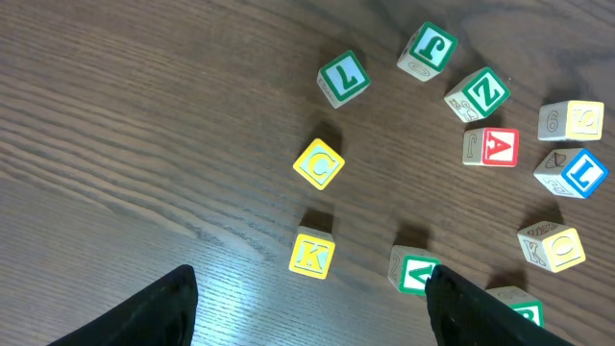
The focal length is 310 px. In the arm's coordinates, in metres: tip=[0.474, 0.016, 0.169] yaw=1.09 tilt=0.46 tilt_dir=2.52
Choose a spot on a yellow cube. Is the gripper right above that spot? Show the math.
Yellow cube: at (319, 163)
Where the gripper would land: (295, 211)
Gap right in the image ≈ 0.018 m
Gap up in the image ≈ 0.041 m
Image right, in the arm's axes = (cos(yaw), sin(yaw)) = (cos(1.09), sin(1.09)) = (0.462, 0.887)
Image up, in the arm's axes = (-sin(yaw), cos(yaw)) = (-0.887, 0.462)
Move = gap right × image right + gap up × image up = 0.018 × (0.462, 0.887) + 0.041 × (-0.887, 0.462) = (-0.028, 0.035) m
Goal = tip + move = (0.474, 0.016) + (-0.028, 0.035) = (0.446, 0.051) m
Length of the move = √((-0.028)² + 0.035²) = 0.045 m
Lined up (within 0.02 m)? 0.045 ≥ 0.02, so no
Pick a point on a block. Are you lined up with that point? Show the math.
Block: at (571, 172)
Where the gripper would land: (295, 211)
Gap right in the image ≈ 0.221 m
Gap up in the image ≈ 0.036 m
Image right, in the arm's axes = (cos(yaw), sin(yaw)) = (cos(1.09), sin(1.09)) = (0.462, 0.887)
Image up, in the arm's axes = (-sin(yaw), cos(yaw)) = (-0.887, 0.462)
Move = gap right × image right + gap up × image up = 0.221 × (0.462, 0.887) + 0.036 × (-0.887, 0.462) = (0.070, 0.213) m
Goal = tip + move = (0.474, 0.016) + (0.070, 0.213) = (0.544, 0.229) m
Length of the move = √(0.070² + 0.213²) = 0.224 m
Lined up (within 0.02 m)? 0.224 ≥ 0.02, so no
